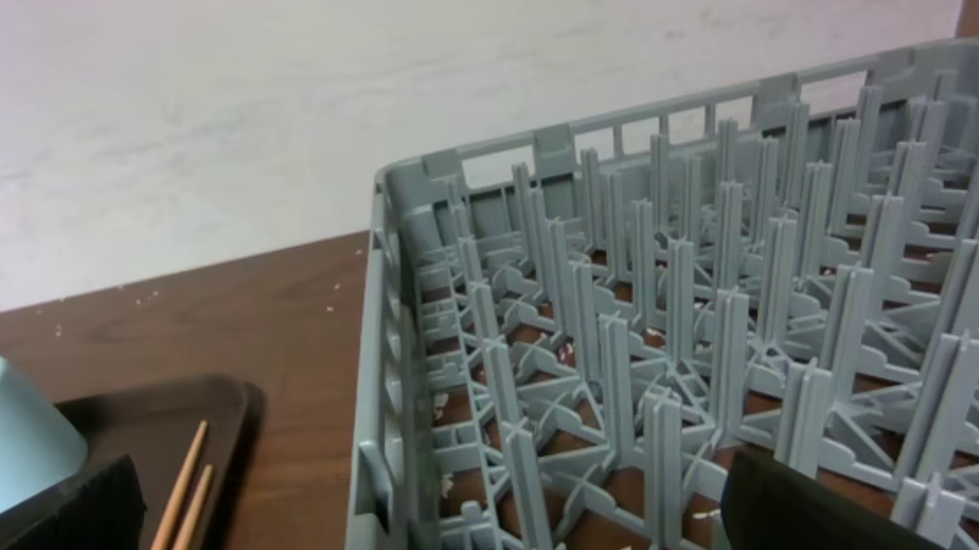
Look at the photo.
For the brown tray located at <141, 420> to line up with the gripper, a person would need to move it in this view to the right.
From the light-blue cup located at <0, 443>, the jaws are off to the right as seen in the photo.
